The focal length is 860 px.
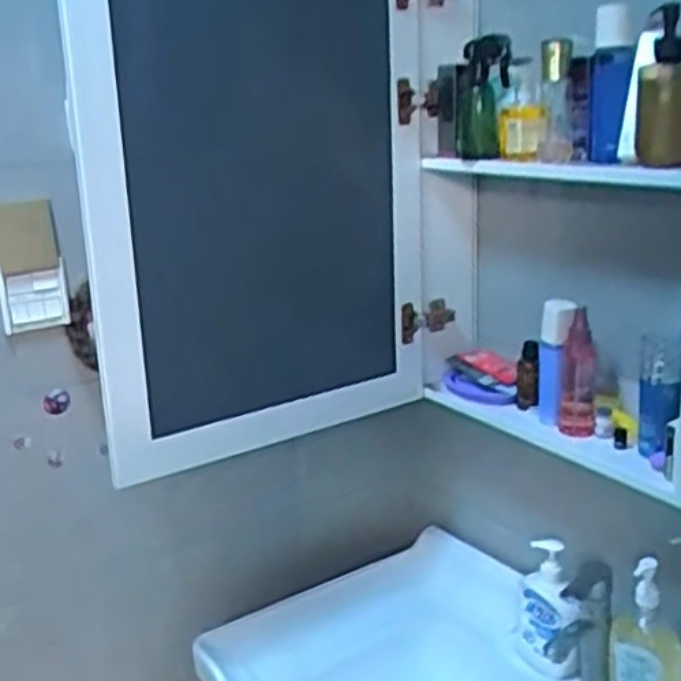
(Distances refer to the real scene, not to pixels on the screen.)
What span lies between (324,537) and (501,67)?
0.86 metres

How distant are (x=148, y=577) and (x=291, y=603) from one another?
9.94 inches

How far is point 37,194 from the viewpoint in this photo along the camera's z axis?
1.16 meters

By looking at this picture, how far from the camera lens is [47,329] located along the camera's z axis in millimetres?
1219

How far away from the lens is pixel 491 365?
4.416 ft

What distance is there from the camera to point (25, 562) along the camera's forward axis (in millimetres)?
1346

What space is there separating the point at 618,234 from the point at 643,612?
491 millimetres

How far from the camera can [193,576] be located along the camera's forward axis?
5.027 feet

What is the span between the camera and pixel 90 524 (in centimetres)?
132.6

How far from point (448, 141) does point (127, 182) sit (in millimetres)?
456

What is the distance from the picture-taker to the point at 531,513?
57.11 inches

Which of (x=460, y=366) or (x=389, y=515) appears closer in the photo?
(x=460, y=366)

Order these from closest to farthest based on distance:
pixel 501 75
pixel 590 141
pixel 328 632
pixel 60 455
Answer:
1. pixel 590 141
2. pixel 501 75
3. pixel 60 455
4. pixel 328 632

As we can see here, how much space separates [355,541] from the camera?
1569 mm

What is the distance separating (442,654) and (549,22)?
0.95 metres

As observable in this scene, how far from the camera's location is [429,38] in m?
1.26

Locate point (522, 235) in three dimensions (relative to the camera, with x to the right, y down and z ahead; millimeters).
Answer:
(265, -153, 1256)

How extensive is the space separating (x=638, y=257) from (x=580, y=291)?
142 mm

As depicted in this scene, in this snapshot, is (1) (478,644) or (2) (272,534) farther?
(2) (272,534)

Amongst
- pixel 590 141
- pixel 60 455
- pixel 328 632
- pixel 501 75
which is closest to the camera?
pixel 590 141

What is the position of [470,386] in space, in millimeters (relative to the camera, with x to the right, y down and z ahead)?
(201, 72, 1341)

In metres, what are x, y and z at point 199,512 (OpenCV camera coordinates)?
(-0.234, 0.286, 1.436)

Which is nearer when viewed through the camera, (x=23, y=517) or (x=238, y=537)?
(x=23, y=517)
